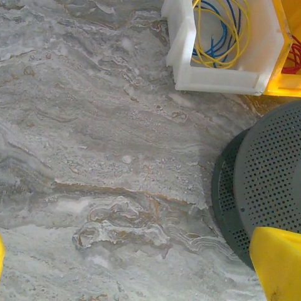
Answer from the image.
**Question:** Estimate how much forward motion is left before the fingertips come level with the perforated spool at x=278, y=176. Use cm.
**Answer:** 14.0cm

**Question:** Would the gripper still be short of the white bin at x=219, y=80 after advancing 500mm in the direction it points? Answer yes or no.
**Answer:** no

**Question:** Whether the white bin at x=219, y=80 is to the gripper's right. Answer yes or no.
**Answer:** yes

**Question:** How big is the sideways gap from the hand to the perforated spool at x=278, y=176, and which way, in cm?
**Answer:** 15.3cm right

